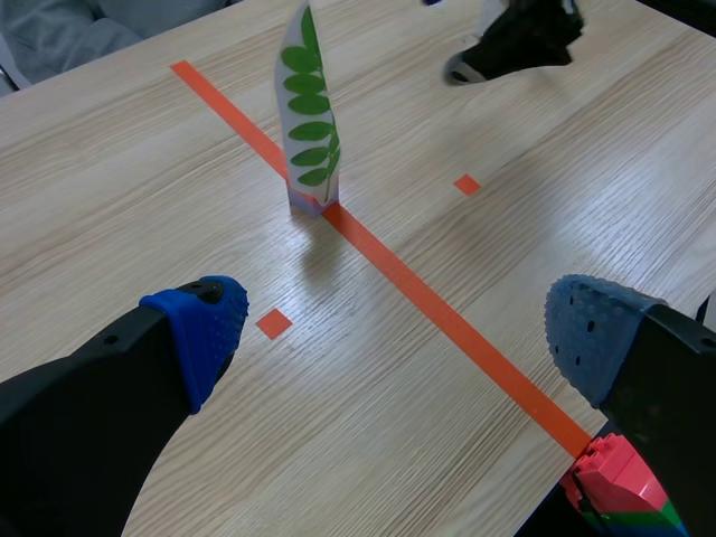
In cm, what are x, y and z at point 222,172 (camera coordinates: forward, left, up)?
(40.4, 12.9, 9.6)

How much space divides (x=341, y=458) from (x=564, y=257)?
0.242 meters

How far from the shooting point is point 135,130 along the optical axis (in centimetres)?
42.8

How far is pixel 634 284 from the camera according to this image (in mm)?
357

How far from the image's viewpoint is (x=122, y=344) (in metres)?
0.078

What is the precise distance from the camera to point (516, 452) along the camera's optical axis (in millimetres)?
290

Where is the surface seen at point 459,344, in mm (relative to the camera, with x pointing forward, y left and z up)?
(327, -72, -49)

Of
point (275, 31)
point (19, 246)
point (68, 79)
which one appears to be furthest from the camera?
point (275, 31)

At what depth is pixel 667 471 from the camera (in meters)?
0.083

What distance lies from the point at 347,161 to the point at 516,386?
0.247m

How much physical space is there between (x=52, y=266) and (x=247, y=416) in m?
0.207

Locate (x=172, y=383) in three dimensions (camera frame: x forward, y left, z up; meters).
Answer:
(0.092, 0.040, -0.022)

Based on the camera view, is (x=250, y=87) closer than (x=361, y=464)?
No

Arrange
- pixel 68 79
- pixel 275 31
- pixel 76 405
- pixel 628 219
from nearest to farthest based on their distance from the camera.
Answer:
pixel 76 405, pixel 628 219, pixel 68 79, pixel 275 31

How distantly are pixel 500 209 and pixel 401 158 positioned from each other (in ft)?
0.346

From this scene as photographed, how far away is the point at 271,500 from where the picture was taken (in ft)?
0.891

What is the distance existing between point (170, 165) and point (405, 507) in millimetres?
349

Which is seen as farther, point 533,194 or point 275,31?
point 275,31

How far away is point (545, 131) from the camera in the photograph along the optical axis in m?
0.446

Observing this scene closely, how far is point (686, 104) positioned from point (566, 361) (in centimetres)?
51.9

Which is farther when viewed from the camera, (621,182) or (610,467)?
(621,182)

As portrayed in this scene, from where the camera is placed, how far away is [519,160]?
0.424 meters

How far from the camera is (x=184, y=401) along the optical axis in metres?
0.097
